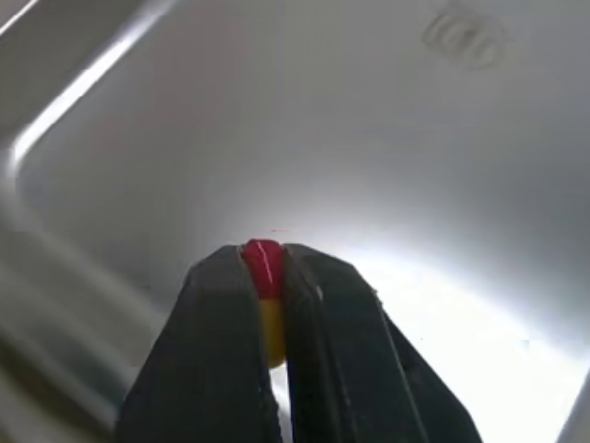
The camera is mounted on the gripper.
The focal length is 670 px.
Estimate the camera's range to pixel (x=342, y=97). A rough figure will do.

21 cm

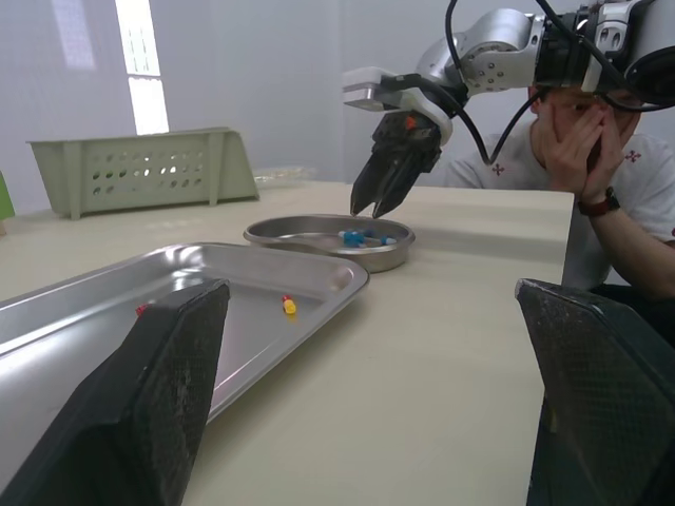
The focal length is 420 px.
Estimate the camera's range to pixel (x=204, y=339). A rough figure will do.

8 cm

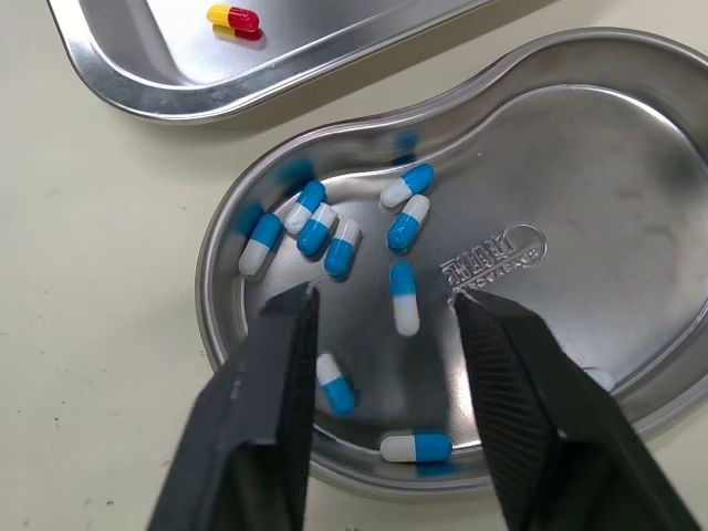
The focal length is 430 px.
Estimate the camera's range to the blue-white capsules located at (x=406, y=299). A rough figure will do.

14 cm

